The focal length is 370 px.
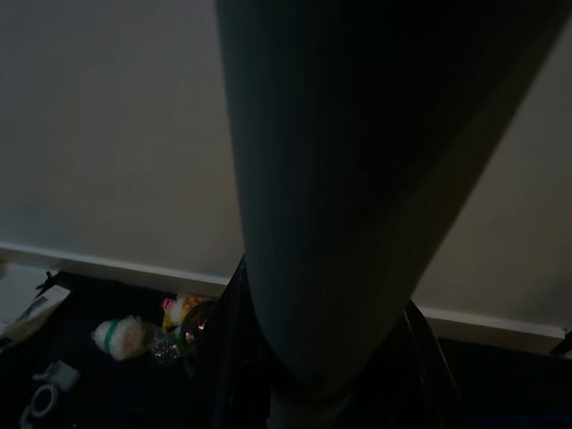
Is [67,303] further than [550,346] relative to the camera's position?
Yes

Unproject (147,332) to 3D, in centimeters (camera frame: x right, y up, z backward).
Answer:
(-31.2, -26.1, -79.9)

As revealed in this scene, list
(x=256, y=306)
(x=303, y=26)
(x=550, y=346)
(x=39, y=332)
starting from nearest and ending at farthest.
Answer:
1. (x=303, y=26)
2. (x=256, y=306)
3. (x=550, y=346)
4. (x=39, y=332)

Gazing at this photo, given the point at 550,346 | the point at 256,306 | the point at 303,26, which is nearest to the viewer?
the point at 303,26

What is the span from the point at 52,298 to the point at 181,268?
13.82 inches

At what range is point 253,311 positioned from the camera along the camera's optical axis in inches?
2.77

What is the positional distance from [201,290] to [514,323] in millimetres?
650

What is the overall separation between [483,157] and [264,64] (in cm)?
3.2

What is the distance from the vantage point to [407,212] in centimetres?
5.0

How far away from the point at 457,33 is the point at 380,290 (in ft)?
0.13

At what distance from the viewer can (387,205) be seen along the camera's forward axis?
0.05 metres

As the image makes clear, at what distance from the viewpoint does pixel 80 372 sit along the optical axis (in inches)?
30.61

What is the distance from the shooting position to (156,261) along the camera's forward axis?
2.644 feet

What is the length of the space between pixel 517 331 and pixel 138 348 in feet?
2.52

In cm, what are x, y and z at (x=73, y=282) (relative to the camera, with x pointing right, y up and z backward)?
(-55.5, -17.5, -92.9)

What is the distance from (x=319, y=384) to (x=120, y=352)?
0.82 metres

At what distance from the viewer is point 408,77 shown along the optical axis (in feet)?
0.13

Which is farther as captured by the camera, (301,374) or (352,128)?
(301,374)

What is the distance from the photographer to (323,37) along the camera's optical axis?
3.9 centimetres

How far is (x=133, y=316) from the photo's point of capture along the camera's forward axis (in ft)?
2.63

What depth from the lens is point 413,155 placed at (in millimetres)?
45

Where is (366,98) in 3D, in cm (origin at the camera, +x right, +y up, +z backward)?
(0.9, 1.4, -4.2)

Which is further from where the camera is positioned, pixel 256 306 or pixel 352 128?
pixel 256 306
